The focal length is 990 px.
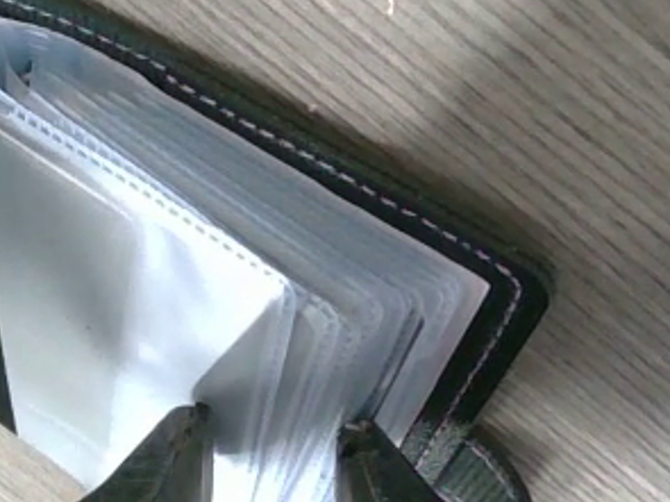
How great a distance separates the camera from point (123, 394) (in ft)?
0.51

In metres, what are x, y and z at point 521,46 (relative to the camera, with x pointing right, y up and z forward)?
(0.020, 0.022, 0.108)

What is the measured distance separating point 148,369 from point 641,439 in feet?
0.24

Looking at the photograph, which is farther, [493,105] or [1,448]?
[1,448]

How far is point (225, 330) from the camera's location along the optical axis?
13.1 centimetres

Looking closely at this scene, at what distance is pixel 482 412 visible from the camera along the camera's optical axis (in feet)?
0.49

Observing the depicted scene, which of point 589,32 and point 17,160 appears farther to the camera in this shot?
point 17,160

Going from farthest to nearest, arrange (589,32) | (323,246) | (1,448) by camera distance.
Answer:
(1,448), (323,246), (589,32)

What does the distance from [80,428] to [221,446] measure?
0.03m

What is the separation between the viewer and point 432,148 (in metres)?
0.12

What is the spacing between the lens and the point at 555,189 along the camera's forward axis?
0.12 metres

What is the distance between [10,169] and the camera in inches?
5.17

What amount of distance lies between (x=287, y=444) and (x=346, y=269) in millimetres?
35

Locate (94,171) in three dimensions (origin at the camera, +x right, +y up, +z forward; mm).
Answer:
(-31, 10, 126)

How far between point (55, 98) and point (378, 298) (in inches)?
1.99

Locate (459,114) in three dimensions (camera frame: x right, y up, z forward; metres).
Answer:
(0.014, 0.016, 0.117)

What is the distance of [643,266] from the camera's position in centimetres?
11.9

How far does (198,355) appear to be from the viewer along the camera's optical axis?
0.450ft

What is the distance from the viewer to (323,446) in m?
0.14

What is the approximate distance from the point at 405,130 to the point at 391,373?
0.110 ft

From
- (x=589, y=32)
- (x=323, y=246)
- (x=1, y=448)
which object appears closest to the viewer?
(x=589, y=32)

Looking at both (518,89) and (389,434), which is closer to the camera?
(518,89)

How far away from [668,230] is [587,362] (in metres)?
0.03
